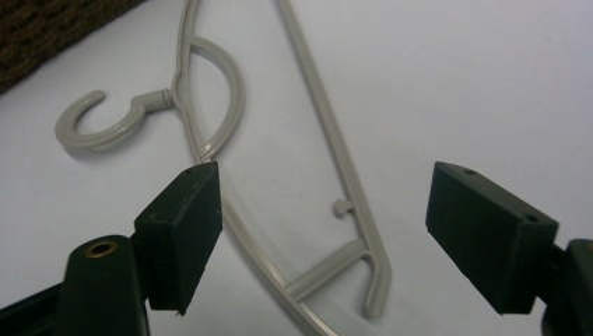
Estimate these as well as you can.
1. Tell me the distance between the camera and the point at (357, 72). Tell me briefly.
Its depth is about 9.1 inches.
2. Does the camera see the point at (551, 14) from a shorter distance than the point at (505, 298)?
Nope.
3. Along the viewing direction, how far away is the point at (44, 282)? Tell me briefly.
7.0 inches from the camera.
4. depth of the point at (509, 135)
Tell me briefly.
7.9 inches from the camera.
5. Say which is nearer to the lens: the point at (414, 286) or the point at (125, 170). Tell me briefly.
The point at (414, 286) is in front.
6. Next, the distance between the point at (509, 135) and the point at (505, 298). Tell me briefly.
Roughly 6.6 inches.
